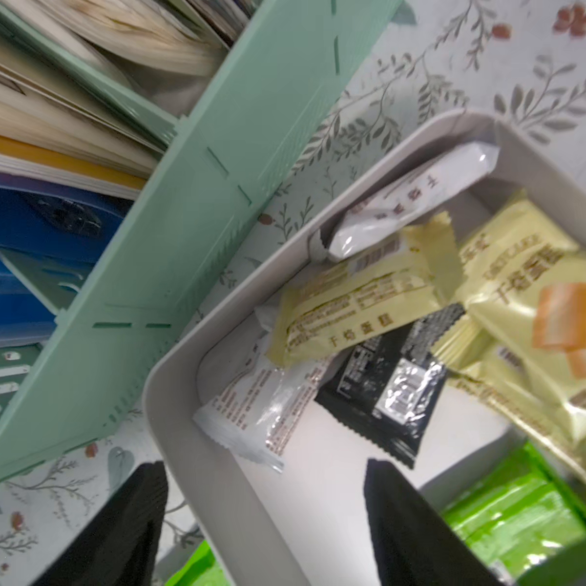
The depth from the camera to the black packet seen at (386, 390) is 16.1 cm.
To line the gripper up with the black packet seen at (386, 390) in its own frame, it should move 6.2 cm right and 2.5 cm down.
